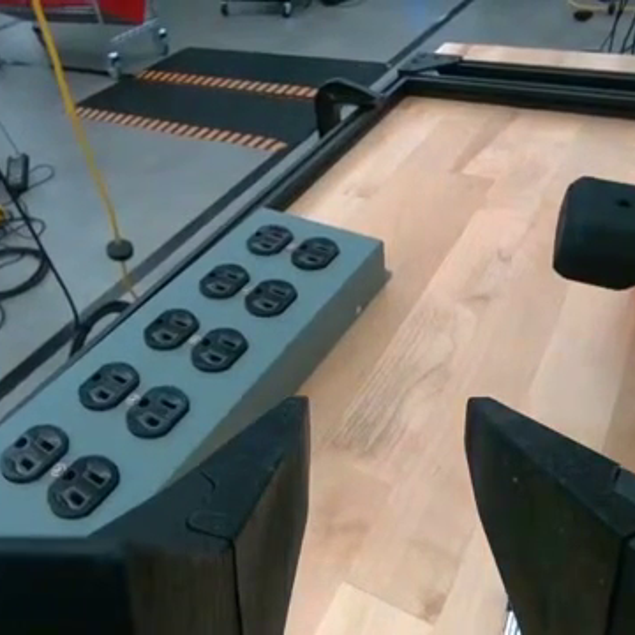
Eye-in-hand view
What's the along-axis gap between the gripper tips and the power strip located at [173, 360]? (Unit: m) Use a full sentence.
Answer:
Counting only the direction the gripper points, the power strip located at [173, 360] is ahead of the jaw tips by 0.206 m.
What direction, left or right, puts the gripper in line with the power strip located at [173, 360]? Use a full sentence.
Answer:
Relative to the gripper, the power strip located at [173, 360] is on the left.
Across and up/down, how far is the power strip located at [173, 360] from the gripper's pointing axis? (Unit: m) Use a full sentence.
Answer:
The sideways and vertical offset from the gripper's axis to the power strip located at [173, 360] is 0.110 m to the left and 0.078 m down.
